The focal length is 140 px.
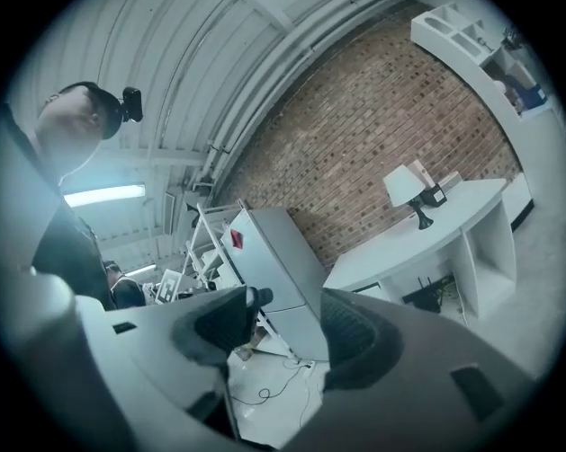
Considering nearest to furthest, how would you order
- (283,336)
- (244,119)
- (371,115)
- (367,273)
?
(367,273), (371,115), (283,336), (244,119)

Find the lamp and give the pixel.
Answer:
(410, 193)

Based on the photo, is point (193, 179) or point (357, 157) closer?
point (357, 157)

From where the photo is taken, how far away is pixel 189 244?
1.851m

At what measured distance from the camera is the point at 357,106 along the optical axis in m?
0.854

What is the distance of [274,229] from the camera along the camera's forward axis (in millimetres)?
1122

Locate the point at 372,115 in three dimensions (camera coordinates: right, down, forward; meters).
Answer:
(0.745, -0.923, 0.819)

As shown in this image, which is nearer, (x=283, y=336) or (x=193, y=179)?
(x=283, y=336)

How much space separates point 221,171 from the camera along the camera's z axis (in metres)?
1.731

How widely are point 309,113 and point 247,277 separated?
5.478ft

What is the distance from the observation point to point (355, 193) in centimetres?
107.0

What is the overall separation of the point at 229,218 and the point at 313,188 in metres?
1.109

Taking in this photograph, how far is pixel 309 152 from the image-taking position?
3.972 ft

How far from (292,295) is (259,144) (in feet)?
5.432

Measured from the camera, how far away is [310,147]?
1189 mm

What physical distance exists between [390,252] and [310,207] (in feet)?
2.732

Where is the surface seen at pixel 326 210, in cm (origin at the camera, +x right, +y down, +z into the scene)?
(41.0, -14.5, 125.3)

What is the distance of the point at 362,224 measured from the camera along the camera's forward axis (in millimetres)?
1092
